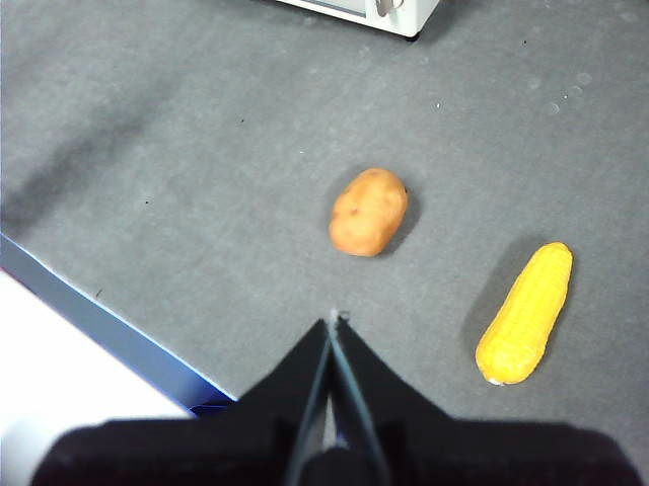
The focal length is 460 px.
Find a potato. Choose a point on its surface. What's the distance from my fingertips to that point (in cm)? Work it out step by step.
Where the fingertips would meet: pixel (332, 329), depth ≈ 13.4 cm
Potato: pixel (368, 212), depth ≈ 40.5 cm
Forward = object depth - fingertip depth = 40.5 - 13.4 = 27.1 cm
Right of the fingertips ≈ 3.2 cm
Down from the fingertips ≈ -5.2 cm
Distance = sqrt(forward^2 + right^2 + down^2) = sqrt(27.1^2 + 3.2^2 + (-5.2)^2) = 27.8 cm
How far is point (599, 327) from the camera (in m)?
0.39
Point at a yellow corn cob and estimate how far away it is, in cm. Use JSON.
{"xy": [510, 349], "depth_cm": 35.0}
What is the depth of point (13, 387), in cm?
43.7
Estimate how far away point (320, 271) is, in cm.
44.7
